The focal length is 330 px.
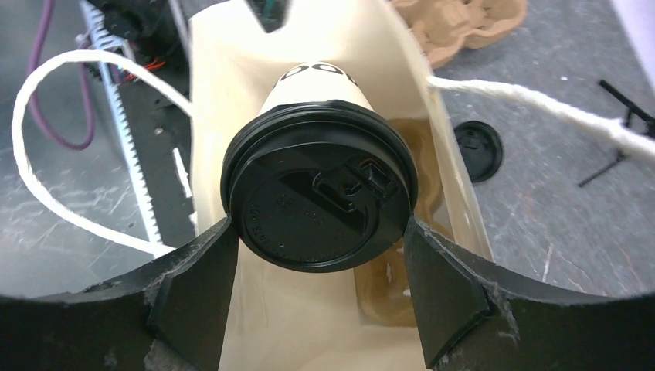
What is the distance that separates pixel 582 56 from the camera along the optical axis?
0.56 m

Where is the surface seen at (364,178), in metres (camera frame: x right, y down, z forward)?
(0.015, -0.003, 0.132)

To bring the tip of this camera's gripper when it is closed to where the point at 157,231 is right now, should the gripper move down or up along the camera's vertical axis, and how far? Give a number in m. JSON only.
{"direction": "down", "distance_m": 0.043}

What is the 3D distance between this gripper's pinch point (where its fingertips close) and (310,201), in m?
0.02

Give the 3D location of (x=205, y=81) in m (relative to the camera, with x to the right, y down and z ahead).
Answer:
(-0.071, -0.062, 0.197)

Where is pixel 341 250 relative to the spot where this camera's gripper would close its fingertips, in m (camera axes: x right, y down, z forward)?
(0.009, 0.012, 0.002)

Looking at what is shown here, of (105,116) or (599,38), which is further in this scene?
(599,38)

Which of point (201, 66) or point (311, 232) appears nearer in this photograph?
point (311, 232)

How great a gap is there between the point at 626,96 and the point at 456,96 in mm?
304

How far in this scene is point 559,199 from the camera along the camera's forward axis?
1.698ft

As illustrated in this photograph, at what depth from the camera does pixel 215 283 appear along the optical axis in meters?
0.11

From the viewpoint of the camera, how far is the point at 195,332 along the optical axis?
0.09 metres

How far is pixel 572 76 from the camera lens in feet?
1.81

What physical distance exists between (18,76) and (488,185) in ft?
2.26

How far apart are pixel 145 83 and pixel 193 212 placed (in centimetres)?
19.4

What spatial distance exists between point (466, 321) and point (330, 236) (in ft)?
0.25

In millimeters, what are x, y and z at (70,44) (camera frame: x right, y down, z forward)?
(-361, -201, 468)

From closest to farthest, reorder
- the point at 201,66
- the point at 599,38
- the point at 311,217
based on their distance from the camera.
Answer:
the point at 311,217, the point at 201,66, the point at 599,38

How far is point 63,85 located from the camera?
1.511 feet

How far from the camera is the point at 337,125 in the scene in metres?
0.13

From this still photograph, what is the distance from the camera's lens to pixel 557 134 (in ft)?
1.75

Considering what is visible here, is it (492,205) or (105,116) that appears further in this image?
(492,205)

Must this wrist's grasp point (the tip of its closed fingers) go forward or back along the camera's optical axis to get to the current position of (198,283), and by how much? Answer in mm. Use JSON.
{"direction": "back", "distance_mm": 55}

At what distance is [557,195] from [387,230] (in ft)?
1.64

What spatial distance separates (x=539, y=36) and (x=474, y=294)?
64.4cm

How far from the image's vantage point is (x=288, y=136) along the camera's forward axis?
0.416ft

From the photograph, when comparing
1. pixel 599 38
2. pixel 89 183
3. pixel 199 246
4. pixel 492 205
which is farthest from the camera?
pixel 599 38
